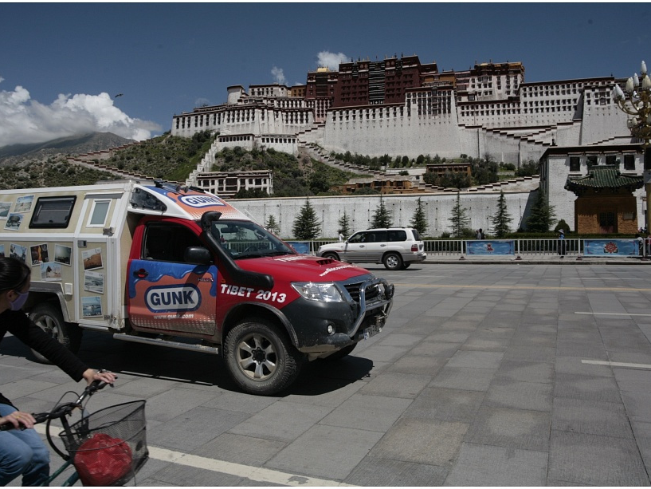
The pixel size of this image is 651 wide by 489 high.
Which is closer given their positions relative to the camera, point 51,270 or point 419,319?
point 51,270

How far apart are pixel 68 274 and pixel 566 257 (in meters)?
26.7

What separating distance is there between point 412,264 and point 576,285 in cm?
1248

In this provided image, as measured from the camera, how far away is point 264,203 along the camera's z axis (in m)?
61.2

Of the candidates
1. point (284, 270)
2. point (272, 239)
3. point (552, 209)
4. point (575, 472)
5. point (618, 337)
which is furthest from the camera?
point (552, 209)

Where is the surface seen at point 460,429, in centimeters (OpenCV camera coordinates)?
(121, 165, 473)

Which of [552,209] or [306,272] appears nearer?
[306,272]

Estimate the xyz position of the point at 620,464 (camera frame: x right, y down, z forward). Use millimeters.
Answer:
(2220, 1656, 3999)

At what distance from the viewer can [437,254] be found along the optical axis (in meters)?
30.6

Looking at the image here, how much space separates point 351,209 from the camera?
5996 centimetres

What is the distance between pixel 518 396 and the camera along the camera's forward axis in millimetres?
5635

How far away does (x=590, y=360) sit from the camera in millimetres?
7055

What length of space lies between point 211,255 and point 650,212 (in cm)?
2769

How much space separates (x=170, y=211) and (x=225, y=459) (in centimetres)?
331

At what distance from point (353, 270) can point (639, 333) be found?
5.45 meters

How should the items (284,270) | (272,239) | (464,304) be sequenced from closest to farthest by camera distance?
(284,270), (272,239), (464,304)

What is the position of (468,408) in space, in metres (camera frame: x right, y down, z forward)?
(1.42, 1.63, 5.28)

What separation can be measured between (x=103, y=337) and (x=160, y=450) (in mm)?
5237

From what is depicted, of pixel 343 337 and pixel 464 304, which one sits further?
pixel 464 304

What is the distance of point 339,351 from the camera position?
700 cm

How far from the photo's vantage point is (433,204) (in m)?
59.6

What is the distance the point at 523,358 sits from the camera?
7.26 m

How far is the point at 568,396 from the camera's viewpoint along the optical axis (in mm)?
5643
